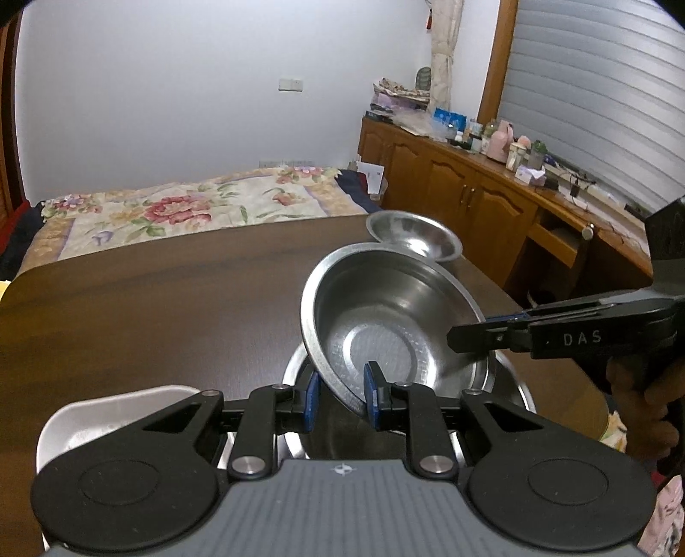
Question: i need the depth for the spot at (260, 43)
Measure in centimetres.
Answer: The depth is 146.8 cm.

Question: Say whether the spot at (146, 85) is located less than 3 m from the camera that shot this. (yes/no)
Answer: Yes

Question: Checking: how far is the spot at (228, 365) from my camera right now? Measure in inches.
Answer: Around 9.9 in.

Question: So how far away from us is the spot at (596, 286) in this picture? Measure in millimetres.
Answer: It's roughly 591 mm from the lens.

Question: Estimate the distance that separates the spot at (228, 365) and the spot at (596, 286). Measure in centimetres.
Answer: roughly 78.1 cm

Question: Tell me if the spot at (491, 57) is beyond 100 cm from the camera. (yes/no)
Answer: Yes

